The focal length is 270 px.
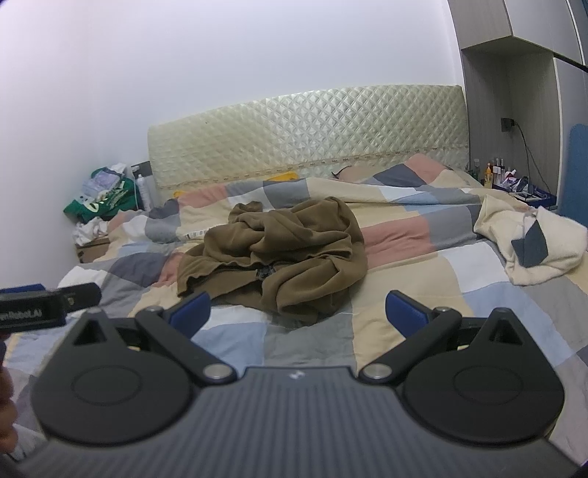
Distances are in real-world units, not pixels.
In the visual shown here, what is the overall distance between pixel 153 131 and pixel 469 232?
1537mm

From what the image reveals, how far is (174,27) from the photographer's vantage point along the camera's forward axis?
44.17 inches

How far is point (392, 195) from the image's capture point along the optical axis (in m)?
0.877

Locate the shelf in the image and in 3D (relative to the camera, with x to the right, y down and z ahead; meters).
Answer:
(514, 182), at (1.186, -0.268, 1.149)

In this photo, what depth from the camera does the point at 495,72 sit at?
3.492 ft

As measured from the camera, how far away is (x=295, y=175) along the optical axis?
1.321m

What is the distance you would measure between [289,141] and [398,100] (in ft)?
1.920

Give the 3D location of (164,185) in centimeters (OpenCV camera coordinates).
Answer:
(-75.2, -25.6, 137.8)

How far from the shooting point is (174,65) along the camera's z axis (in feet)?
3.996

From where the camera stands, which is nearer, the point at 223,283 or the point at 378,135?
the point at 223,283

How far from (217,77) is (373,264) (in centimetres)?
125.6

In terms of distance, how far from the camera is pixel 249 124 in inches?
49.94

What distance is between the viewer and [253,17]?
1121 mm

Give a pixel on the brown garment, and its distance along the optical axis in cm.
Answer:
(273, 254), 58.3 cm

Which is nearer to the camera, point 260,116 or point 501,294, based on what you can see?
point 501,294

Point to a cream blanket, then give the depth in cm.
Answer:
(533,243), 44.8 cm

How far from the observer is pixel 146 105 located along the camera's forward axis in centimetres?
130.0

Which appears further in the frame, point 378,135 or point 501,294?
point 378,135

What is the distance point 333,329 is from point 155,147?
4.505 feet

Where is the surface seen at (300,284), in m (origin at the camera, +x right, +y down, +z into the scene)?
(0.002, 0.091, 0.466)
